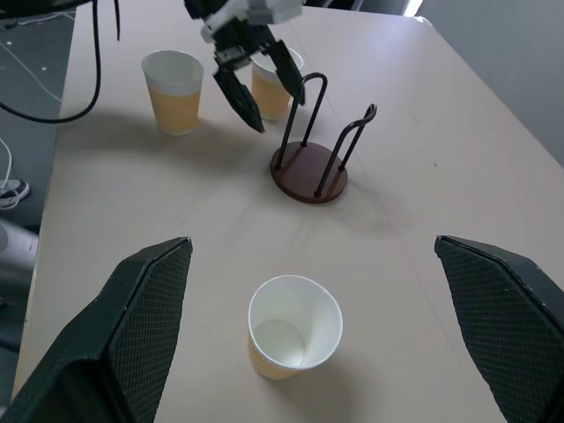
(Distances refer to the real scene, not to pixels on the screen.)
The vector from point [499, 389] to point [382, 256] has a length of 32.9 cm.
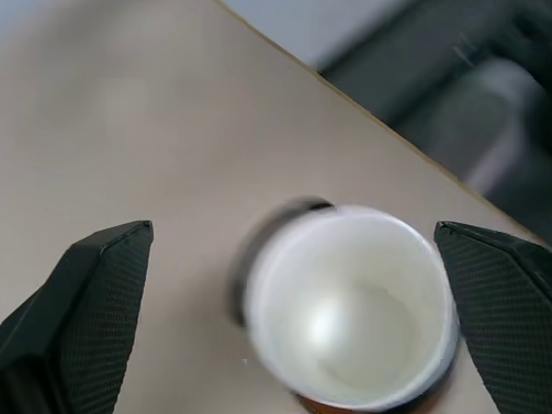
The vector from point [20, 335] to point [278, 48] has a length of 36.7 cm.
